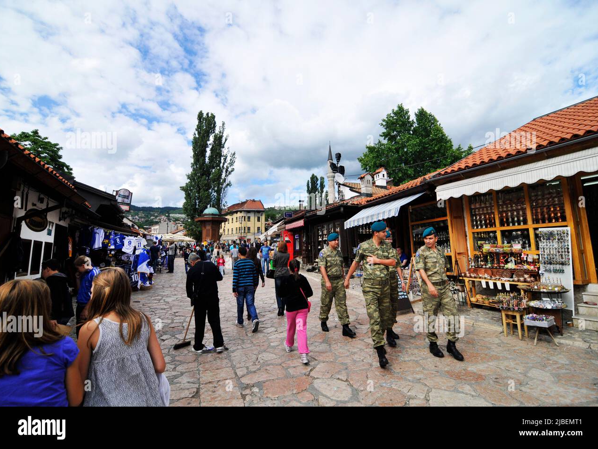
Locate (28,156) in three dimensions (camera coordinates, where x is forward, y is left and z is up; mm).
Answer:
(4354, 4351, 1090)

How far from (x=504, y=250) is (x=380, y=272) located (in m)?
4.00

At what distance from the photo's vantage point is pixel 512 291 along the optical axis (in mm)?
6109

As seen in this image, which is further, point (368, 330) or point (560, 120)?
point (560, 120)

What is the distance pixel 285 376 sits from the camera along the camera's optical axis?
384 cm

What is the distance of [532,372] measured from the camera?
3.61 metres

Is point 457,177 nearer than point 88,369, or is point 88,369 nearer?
point 88,369

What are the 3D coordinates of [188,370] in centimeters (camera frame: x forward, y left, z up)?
(420, 172, -226)

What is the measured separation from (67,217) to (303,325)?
8505 mm

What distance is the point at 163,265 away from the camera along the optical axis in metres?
23.3

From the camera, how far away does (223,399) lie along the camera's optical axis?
331 centimetres

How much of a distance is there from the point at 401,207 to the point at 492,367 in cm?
615

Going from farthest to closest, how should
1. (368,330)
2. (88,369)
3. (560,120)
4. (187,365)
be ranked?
(560,120), (368,330), (187,365), (88,369)

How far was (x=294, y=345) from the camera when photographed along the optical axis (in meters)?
5.08

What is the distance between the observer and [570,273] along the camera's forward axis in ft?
16.9

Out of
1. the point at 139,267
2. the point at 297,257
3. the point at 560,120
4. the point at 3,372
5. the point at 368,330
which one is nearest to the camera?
the point at 3,372

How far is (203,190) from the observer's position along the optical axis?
98.4 feet

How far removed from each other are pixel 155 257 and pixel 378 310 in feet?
54.3

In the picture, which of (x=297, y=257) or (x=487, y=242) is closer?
(x=487, y=242)

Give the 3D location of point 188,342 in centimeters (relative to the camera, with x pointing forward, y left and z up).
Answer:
(531, 217, -231)

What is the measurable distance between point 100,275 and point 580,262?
7909mm

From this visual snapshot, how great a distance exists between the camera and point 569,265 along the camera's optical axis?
5.19 metres

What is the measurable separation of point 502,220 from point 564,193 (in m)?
1.33
